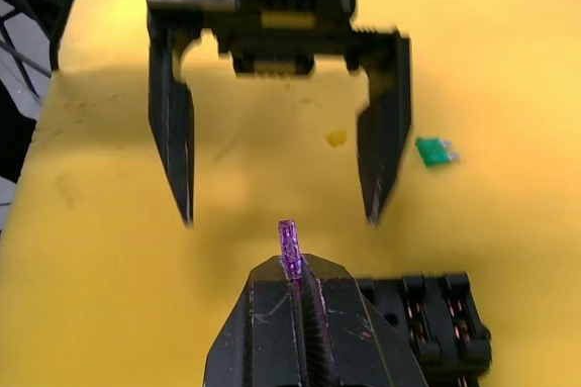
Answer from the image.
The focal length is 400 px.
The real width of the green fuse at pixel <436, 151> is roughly 20 mm.
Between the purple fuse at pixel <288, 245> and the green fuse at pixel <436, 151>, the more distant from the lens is the green fuse.
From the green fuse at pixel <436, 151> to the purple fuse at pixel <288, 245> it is 136 mm.
